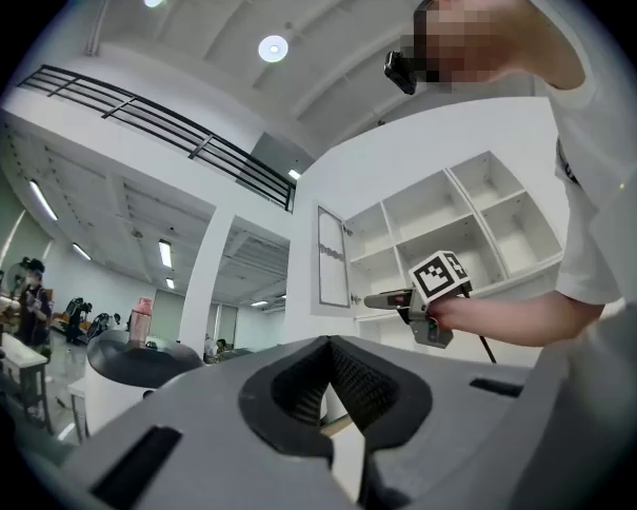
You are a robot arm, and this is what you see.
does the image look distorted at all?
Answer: yes, strong fisheye distortion
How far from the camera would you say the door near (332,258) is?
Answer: 0.8 m.
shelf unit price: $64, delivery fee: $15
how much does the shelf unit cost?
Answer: $64
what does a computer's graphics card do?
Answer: it processes and renders the images that get shown on the screen.
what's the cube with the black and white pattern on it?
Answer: it looks like a tracking marker cube attached to a hand-held device.
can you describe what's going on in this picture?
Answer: it's a wide fisheye view of a big white indoor space, with the black and grey jaws of a gripper up close at the bottom. a person in a white top is on the right, holding a device with a black and white marker cube in front of some white shelves. other people are in the background on the left, and there's a black railing up above.
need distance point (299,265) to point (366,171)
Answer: 1.2 m.
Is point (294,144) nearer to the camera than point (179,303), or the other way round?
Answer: Point (294,144).
